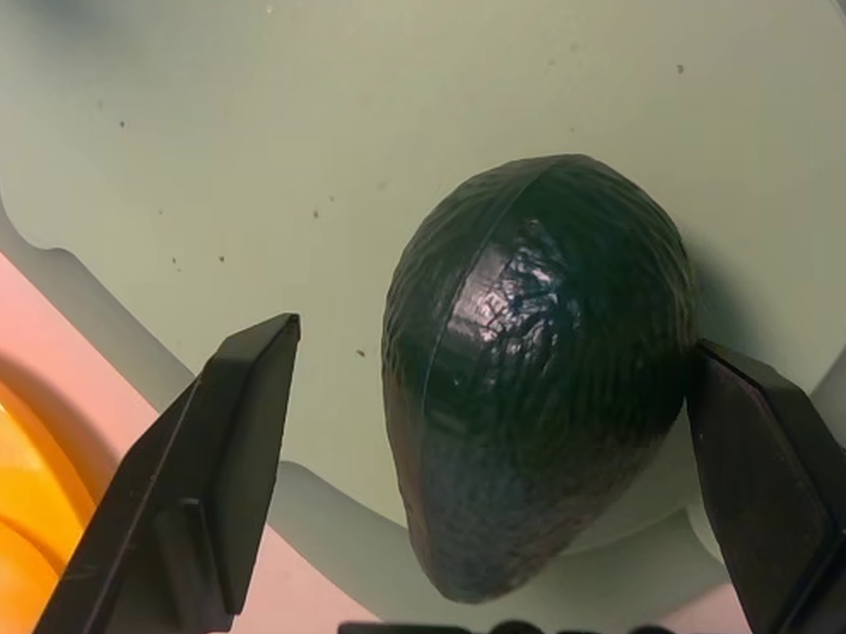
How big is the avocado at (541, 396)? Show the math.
Real span: about 6.9 cm
Edge pixels: (533, 160), (548, 561)
Span in the image = sqrt((548 - 533)^2 + (561 - 160)^2) = 401 px
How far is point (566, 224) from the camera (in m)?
0.101
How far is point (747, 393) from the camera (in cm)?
9.9
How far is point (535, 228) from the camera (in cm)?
10.0
